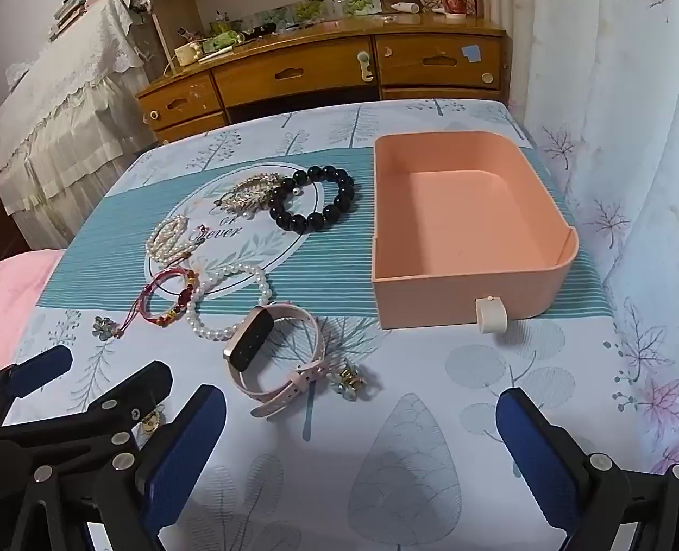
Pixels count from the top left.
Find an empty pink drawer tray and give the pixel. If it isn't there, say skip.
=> (x=464, y=222)
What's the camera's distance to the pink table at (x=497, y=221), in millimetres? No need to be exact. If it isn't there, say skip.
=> skip
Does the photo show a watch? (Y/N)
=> Y
